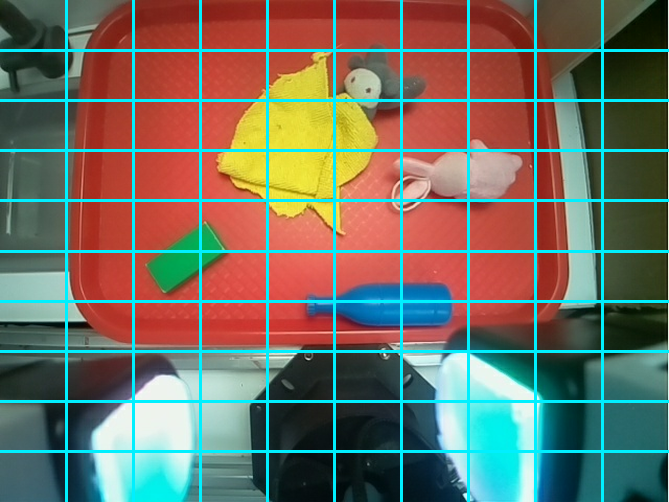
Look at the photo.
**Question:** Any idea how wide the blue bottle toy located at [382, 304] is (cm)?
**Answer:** 3.3

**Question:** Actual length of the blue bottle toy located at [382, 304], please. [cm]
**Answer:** 11.2

